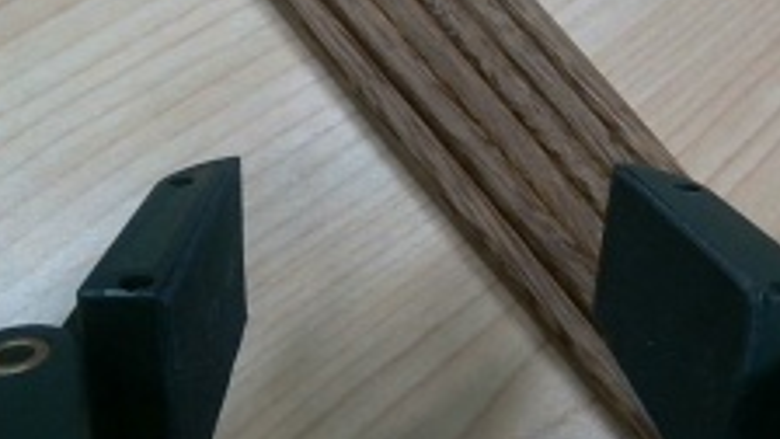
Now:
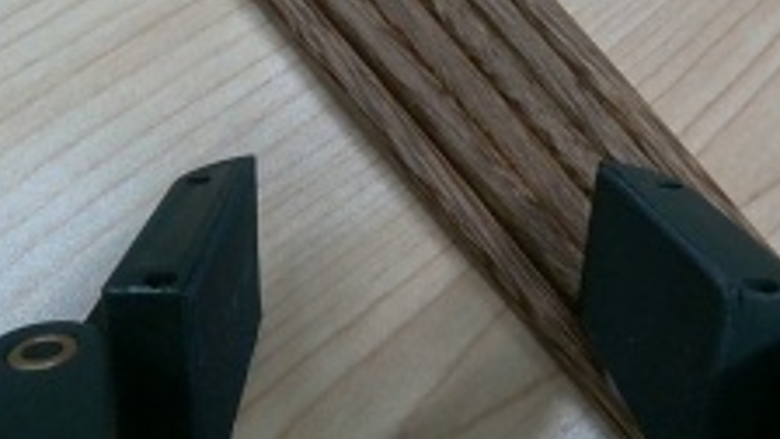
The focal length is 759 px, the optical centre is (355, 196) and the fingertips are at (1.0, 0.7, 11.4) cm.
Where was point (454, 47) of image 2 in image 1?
[498, 102]
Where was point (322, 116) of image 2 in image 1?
[377, 162]
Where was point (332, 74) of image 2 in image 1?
[388, 125]
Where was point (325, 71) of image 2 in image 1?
[381, 122]
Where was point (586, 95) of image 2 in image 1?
[618, 149]
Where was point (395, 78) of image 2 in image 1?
[445, 130]
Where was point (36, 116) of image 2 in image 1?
[118, 156]
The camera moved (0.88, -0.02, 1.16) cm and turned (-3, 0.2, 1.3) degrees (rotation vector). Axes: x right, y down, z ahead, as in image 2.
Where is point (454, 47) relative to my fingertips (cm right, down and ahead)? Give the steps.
Same point in image 1: (498, 102)
Lens distortion: small
Corrected for the turn = (498, 102) rotated by (3, -0.2, -1.3) degrees = (494, 58)
Parallax in x = 494 - 454 = 40 px
Pixels from centre = 494 - 355 = 139 px
Depth = (focal length * move right - pixels from centre * move ahead) / parallax = (759 * 0.88 - 139 * 1.16) / 40 = (667.92 - 161.24) / 40 = 506.68 / 40 = 12.7 cm
Right of the camera = (x - centre x) * depth / focal length = (454 - 355) * 12.7 / 759 = 1.7 cm
Down from the camera = (y - centre y) * depth / focal length = (47 - 196) * 12.7 / 759 = -2.5 cm
From the fingertips = (right, down, depth) - fingertips = (1.7, -2.5, 12.7) - (1.0, 0.7, 11.4) = (0.7, -3.2, 1.3) cm
Between the fingers? no
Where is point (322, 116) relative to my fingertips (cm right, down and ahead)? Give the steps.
Same point in image 1: (377, 162)
Lens distortion: small
Corrected for the turn = (377, 162) rotated by (3, -0.2, -1.3) degrees = (373, 122)
Parallax in x = 373 - 322 = 51 px
Pixels from centre = 373 - 355 = 18 px
Depth = (focal length * move right - pixels from centre * move ahead) / parallax = (759 * 0.88 - 18 * 1.16) / 51 = (667.92 - 20.88) / 51 = 647.04 / 51 = 12.7 cm
Right of the camera = (x - centre x) * depth / focal length = (322 - 355) * 12.7 / 759 = -0.6 cm
Down from the camera = (y - centre y) * depth / focal length = (116 - 196) * 12.7 / 759 = -1.3 cm
From the fingertips = (right, down, depth) - fingertips = (-0.6, -1.3, 12.7) - (1.0, 0.7, 11.4) = (-1.6, -2.0, 1.3) cm
Between the fingers? no
